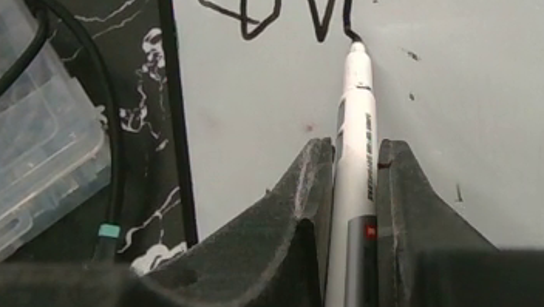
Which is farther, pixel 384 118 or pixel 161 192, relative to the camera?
pixel 161 192

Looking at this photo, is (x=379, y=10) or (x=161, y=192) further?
(x=161, y=192)

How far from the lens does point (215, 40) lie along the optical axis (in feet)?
0.768

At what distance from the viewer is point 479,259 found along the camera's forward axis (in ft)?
0.111

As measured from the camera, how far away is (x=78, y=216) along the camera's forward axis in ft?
1.210

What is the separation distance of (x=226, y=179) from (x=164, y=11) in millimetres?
65

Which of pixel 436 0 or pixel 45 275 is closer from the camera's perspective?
pixel 45 275

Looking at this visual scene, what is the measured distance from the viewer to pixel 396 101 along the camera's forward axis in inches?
8.16

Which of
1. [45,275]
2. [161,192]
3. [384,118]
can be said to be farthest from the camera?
[161,192]

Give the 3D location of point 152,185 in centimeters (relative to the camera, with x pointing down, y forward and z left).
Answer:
(1.5, 36.4, 5.9)

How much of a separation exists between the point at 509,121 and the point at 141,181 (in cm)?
22.4

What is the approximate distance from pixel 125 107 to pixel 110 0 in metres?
0.087

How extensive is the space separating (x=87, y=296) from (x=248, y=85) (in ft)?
0.659

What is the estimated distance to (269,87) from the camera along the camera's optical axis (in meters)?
0.230

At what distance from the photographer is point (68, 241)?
364 mm

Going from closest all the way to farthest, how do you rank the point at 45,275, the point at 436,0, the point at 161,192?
the point at 45,275
the point at 436,0
the point at 161,192

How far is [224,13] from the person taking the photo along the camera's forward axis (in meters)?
0.227

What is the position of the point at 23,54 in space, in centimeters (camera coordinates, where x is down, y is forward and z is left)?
(-5.0, 35.4, 12.1)

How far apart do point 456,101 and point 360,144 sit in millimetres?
58

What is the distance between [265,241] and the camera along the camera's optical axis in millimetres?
90

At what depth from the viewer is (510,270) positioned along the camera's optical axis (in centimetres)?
3.3

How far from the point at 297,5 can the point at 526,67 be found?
0.075 meters

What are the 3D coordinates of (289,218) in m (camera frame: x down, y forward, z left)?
(0.009, 0.098, -0.003)
